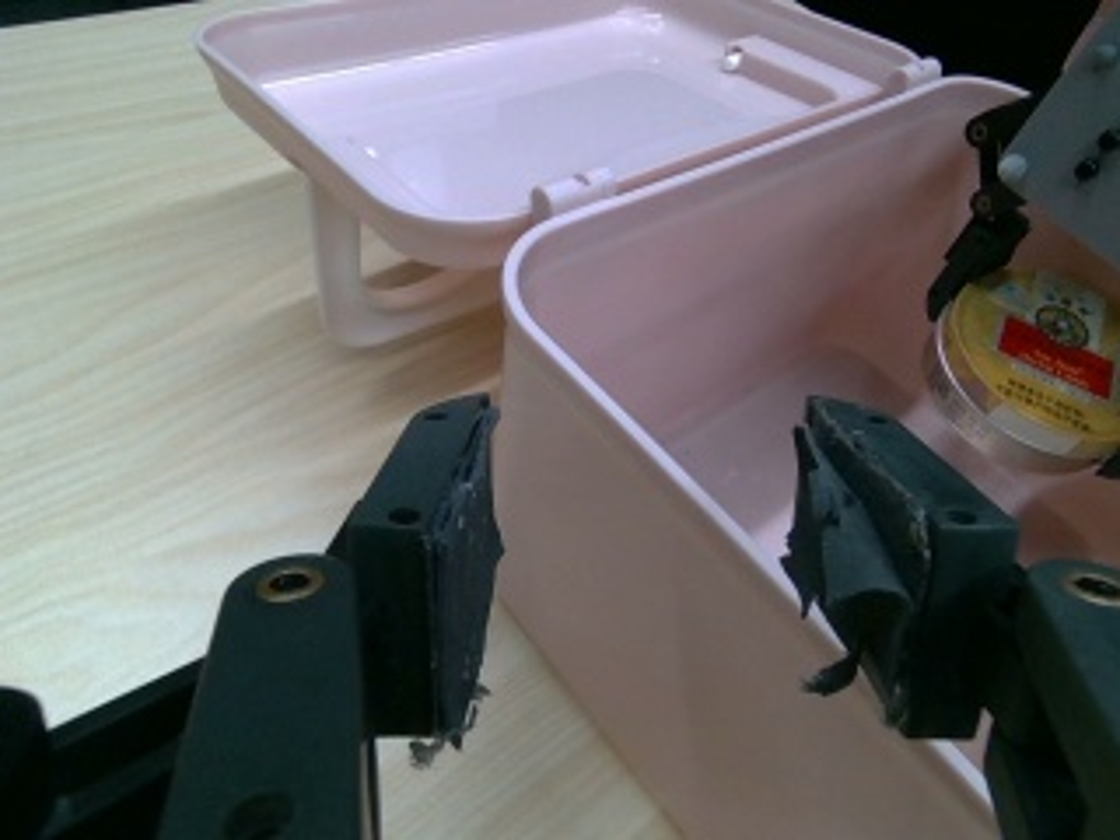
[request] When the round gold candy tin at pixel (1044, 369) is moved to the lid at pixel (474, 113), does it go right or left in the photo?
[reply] left
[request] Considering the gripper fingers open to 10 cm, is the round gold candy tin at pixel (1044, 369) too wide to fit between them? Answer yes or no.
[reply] no
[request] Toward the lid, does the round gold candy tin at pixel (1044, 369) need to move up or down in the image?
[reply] up
